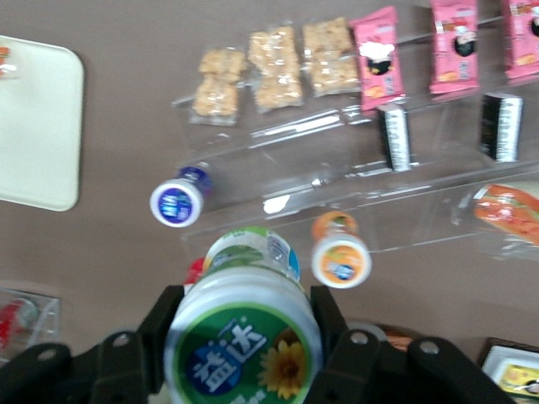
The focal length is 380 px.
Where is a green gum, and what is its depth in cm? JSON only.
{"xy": [244, 345], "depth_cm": 12.5}
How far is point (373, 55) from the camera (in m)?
0.482
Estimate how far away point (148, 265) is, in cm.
65.2
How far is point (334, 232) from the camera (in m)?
0.391
